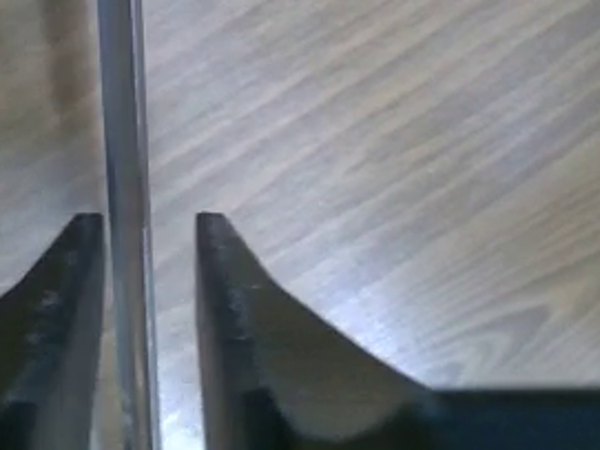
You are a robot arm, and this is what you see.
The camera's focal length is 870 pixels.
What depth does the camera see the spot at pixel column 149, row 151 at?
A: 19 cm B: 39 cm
A

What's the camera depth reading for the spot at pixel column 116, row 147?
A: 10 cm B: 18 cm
B

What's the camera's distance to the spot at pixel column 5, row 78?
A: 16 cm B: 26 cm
A

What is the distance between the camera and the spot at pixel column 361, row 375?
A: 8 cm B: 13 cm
A

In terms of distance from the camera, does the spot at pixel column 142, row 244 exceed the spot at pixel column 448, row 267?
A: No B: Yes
A

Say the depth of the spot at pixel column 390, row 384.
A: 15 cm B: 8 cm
B

